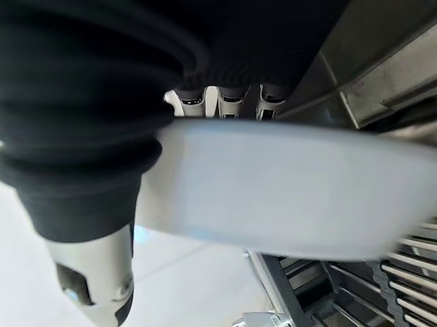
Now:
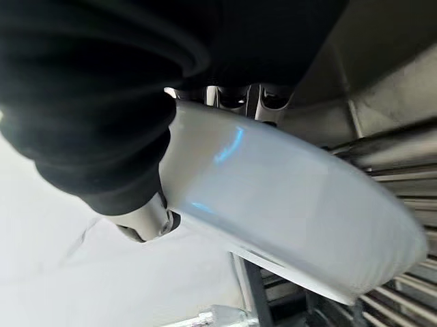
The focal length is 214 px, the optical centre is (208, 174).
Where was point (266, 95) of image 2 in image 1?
on the gripper
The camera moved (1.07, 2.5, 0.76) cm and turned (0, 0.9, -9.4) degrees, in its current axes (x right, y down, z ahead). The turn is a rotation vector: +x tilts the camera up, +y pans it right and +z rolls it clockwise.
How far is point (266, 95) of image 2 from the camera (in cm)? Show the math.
In image 1: it moves with the camera, so can't triangulate
Depth ≈ 12.1 cm
